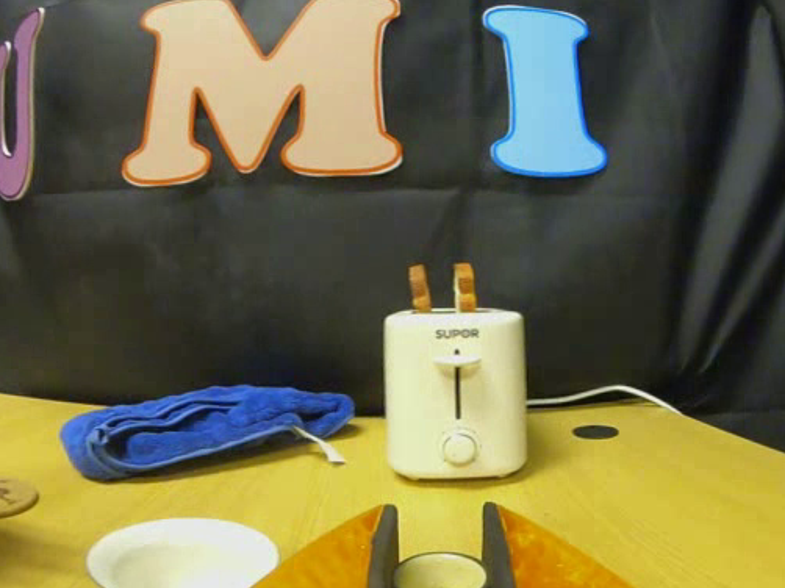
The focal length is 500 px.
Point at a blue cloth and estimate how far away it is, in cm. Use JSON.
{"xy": [121, 440], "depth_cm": 39.6}
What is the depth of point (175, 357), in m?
0.647
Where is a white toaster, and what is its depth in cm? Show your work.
Position in the image: (454, 354)
Edges: (386, 395), (525, 392)
Apparent span = sqrt((525 - 386)**2 + (395 - 392)**2) = 139 px
True span ~ 13.0 cm
Depth = focal length * true span / apparent span = 500 * 13.0 / 139 = 46.8 cm
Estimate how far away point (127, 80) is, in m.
0.568
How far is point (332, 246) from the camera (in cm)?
66.0
